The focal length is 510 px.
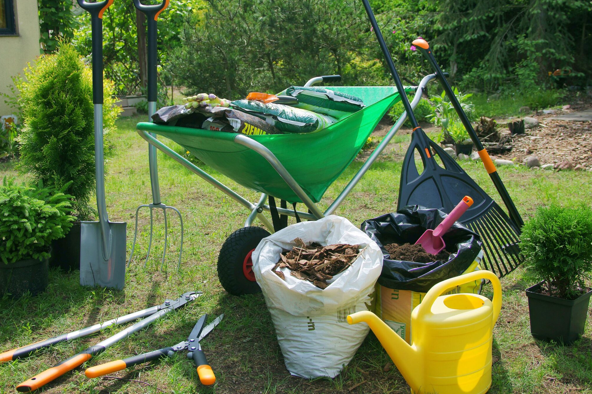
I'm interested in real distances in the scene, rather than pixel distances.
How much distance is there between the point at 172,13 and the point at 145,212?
7.42 m

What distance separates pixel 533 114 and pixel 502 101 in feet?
3.42

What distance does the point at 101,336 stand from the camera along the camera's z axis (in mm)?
2146

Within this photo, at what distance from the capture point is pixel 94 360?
196cm

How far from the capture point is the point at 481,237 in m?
2.54

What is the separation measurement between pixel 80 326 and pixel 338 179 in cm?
297

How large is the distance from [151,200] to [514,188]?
297 cm

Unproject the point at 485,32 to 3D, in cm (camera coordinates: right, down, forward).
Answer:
(349, -302, 933)

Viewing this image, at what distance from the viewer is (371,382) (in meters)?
1.83

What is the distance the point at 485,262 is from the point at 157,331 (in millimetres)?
1610

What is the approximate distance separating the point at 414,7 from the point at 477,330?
11.2 metres

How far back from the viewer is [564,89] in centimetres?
884

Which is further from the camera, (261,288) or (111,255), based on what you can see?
(111,255)

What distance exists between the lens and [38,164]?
2.91 meters

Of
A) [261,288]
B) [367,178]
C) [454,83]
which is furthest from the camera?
[454,83]

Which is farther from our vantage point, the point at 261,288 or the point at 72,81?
the point at 72,81

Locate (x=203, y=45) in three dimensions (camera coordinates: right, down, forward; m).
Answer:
(-1.06, -1.74, 5.78)

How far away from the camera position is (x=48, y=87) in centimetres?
284

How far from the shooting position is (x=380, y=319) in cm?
178

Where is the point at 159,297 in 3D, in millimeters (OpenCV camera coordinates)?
(-676, 498, 2505)

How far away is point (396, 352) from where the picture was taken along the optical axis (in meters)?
1.64

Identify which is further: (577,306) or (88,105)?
(88,105)

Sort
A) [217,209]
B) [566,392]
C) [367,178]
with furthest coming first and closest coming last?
1. [367,178]
2. [217,209]
3. [566,392]
